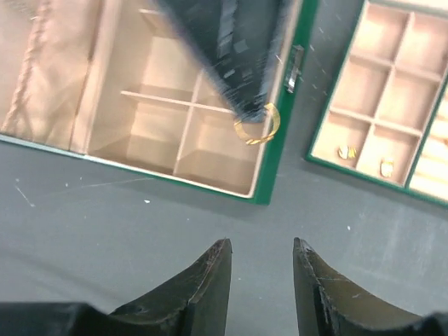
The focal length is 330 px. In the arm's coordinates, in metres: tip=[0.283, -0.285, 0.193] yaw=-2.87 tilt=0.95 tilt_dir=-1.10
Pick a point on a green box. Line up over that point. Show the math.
Green box: at (272, 162)
Where the gripper would land: (310, 235)
Gap right in the image ≈ -0.029 m
Gap up in the image ≈ 0.065 m
Image right, in the arm's axes = (cos(yaw), sin(yaw)) = (cos(-2.87), sin(-2.87)) = (-0.963, -0.268)
Image up, in the arm's axes = (-sin(yaw), cos(yaw)) = (0.268, -0.963)
Move = gap right × image right + gap up × image up = -0.029 × (-0.963, -0.268) + 0.065 × (0.268, -0.963) = (0.045, -0.055) m
Goal = tip + move = (0.283, -0.285) + (0.045, -0.055) = (0.328, -0.340) m
Distance to move = √(0.045² + (-0.055)²) = 0.071 m
Lined up before moving (within 0.02 m)? 0.071 ≥ 0.02, so no
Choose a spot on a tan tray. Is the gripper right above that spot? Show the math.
Tan tray: at (369, 84)
Where the gripper would land: (310, 235)
Gap right in the image ≈ 0.056 m
Gap up in the image ≈ 0.137 m
Image right, in the arm's axes = (cos(yaw), sin(yaw)) = (cos(-2.87), sin(-2.87)) = (-0.963, -0.268)
Image up, in the arm's axes = (-sin(yaw), cos(yaw)) = (0.268, -0.963)
Move = gap right × image right + gap up × image up = 0.056 × (-0.963, -0.268) + 0.137 × (0.268, -0.963) = (-0.017, -0.147) m
Goal = tip + move = (0.283, -0.285) + (-0.017, -0.147) = (0.266, -0.432) m
Distance to move = √((-0.017)² + (-0.147)²) = 0.148 m
Lined up (within 0.02 m)? 0.148 ≥ 0.02, so no
